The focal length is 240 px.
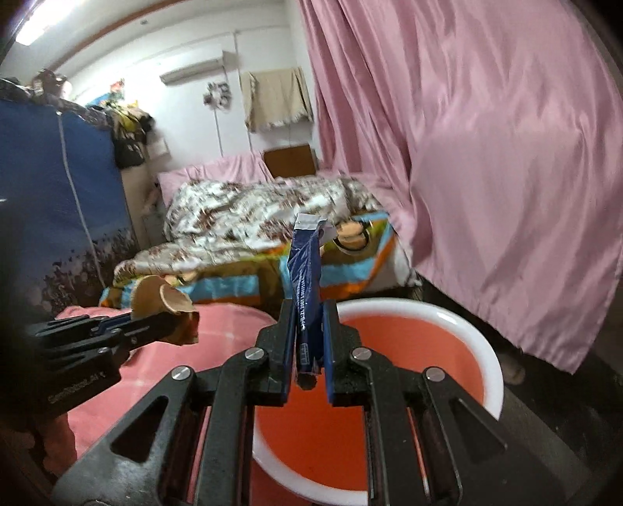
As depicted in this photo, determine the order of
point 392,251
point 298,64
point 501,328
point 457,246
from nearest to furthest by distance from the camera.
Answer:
point 501,328
point 457,246
point 392,251
point 298,64

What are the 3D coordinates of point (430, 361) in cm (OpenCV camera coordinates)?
(17.1, 15.7, 27.0)

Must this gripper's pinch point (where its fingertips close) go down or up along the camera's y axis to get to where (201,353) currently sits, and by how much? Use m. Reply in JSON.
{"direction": "down", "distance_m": 0.095}

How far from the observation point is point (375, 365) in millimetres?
68

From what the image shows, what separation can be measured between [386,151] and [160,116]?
261.3 cm

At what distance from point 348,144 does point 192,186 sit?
1063 millimetres

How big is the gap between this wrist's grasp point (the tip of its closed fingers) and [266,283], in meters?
0.577

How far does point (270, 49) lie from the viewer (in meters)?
2.176

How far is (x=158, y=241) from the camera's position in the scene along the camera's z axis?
6.747 feet

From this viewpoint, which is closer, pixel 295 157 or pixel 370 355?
pixel 370 355

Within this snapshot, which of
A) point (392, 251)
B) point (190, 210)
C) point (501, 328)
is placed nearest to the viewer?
point (501, 328)

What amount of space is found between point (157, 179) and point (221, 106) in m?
1.100

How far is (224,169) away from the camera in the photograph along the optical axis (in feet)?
7.853

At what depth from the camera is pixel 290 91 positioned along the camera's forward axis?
2.299 meters

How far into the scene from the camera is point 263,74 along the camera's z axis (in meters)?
2.193

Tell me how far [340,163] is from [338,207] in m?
0.738

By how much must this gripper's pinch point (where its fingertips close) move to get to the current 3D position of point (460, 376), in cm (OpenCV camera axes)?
(18.0, 11.6, 7.9)

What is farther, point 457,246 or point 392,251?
point 392,251

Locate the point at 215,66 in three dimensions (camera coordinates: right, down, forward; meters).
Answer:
(-1.067, -2.137, 2.061)

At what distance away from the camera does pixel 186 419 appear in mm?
47

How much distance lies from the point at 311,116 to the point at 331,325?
2.745 m

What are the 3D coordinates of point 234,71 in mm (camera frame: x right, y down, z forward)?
(-860, -2102, 2174)

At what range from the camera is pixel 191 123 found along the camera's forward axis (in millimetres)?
2259

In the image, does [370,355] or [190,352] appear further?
[190,352]

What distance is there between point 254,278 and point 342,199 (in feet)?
1.855

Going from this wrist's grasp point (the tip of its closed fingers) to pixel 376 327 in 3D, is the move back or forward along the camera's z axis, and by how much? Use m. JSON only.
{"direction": "forward", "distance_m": 0.197}

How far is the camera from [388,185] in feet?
3.603
